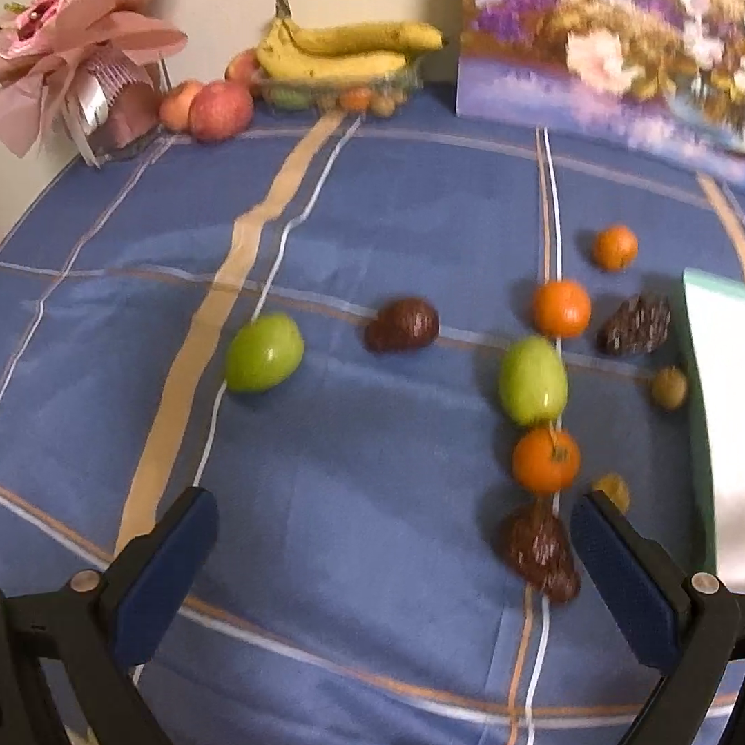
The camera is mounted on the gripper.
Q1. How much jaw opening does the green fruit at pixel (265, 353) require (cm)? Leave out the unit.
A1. 4.5

